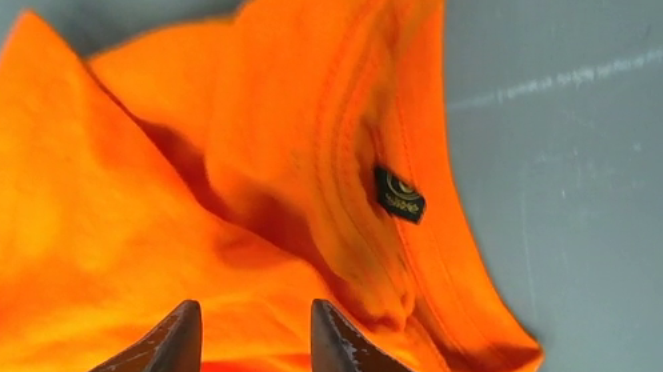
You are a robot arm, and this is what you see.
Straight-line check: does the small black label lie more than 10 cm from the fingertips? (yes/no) No
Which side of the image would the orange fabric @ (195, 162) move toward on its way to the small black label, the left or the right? right
